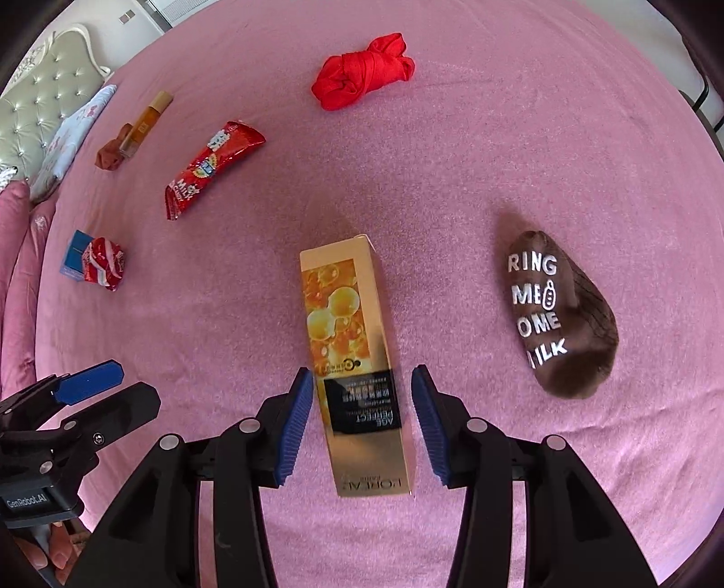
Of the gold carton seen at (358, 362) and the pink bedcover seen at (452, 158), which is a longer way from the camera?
the pink bedcover
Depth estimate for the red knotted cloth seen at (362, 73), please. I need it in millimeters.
160 millimeters
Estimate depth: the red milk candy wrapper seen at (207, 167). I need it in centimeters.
18.9 centimeters
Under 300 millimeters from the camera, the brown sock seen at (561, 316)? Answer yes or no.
yes
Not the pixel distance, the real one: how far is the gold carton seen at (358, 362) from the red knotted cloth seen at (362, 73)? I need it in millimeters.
207 millimeters
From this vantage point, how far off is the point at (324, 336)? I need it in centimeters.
12.7 centimeters
